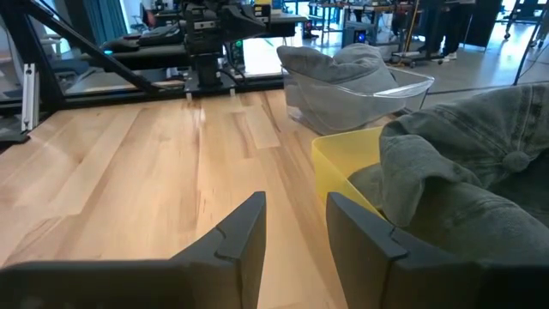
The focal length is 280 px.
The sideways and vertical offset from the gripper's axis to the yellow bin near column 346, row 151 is 82 mm to the right and 63 mm down.
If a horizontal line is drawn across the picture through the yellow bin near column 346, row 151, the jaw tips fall below it.
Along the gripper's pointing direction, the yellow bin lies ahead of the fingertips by 238 mm.
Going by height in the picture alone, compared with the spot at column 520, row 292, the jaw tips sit higher.
